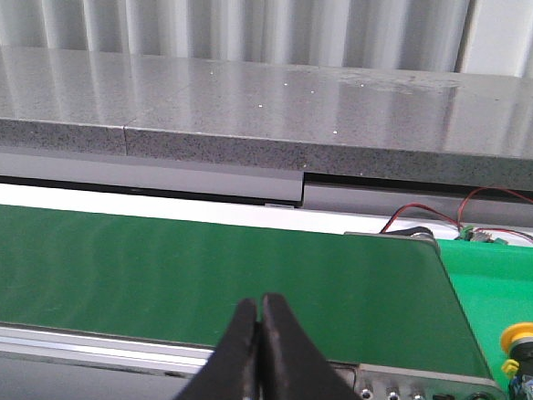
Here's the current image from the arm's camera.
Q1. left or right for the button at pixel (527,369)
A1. right

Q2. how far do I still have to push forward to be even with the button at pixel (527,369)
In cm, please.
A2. 14.9

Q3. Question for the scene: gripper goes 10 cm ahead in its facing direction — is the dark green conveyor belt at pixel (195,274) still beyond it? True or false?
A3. True

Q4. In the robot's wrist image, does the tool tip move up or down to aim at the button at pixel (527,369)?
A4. down

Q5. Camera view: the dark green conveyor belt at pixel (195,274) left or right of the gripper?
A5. left

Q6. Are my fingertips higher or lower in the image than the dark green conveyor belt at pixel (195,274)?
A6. Lower

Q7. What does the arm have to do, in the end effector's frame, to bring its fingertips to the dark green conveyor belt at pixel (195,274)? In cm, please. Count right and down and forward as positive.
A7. -4.9, 8.9, 19.2

